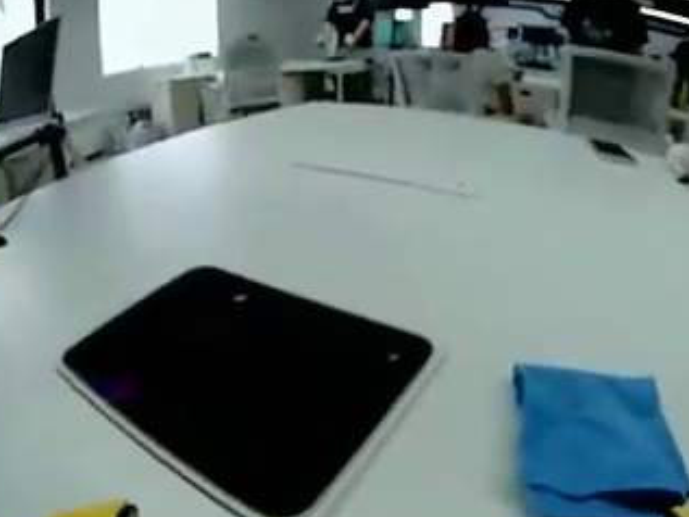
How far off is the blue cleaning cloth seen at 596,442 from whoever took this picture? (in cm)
Approximately 19.2 cm
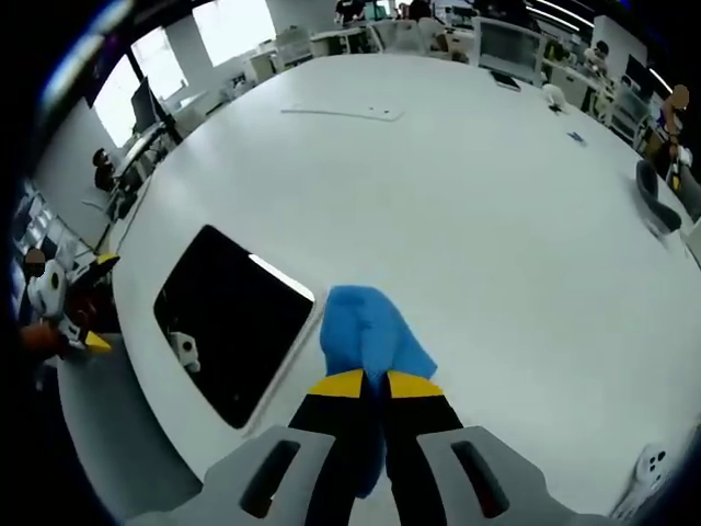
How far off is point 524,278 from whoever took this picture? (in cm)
Approximately 18.7 cm
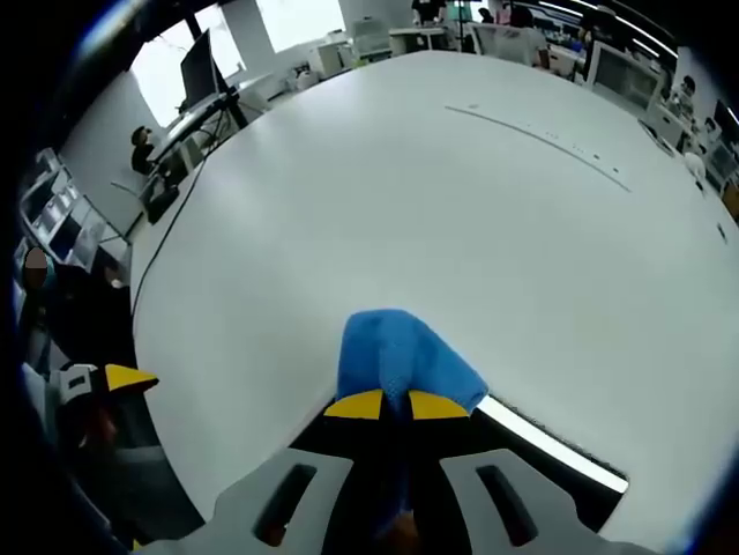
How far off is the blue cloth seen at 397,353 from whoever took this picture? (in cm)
Approximately 11.9 cm
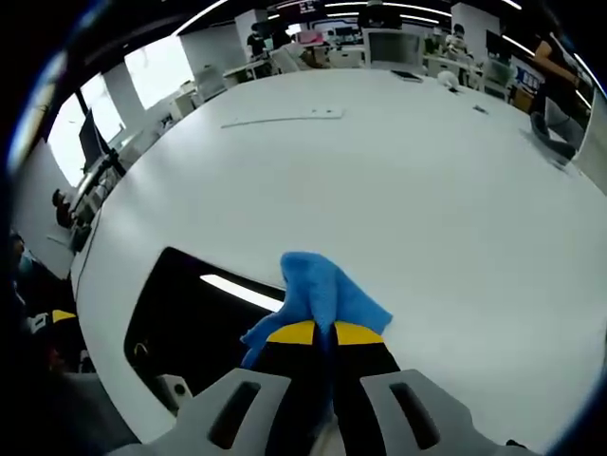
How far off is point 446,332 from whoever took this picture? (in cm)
Approximately 11.1 cm
